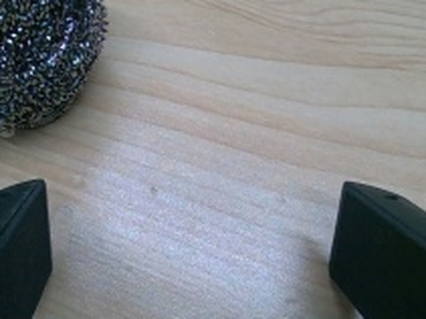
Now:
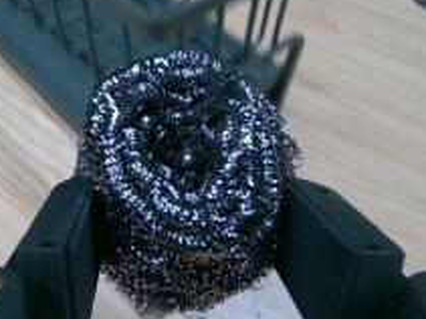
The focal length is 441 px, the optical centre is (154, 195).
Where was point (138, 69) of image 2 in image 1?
out of view
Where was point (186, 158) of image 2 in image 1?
moved
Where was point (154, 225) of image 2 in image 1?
moved
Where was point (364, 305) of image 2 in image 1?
on the gripper
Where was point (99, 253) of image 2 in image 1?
on the gripper
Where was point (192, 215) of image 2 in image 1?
moved
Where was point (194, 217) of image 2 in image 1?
moved
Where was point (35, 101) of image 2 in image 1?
out of view
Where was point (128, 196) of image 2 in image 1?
moved
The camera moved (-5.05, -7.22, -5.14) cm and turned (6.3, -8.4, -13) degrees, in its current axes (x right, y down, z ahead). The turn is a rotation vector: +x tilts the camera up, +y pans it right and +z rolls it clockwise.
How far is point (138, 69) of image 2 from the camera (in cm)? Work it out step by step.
Match in image 1: out of view, so can't triangulate
Depth ≈ 10.3 cm
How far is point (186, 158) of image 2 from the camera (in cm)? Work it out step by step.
Match in image 1: it moved, so can't triangulate
Depth ≈ 9.5 cm
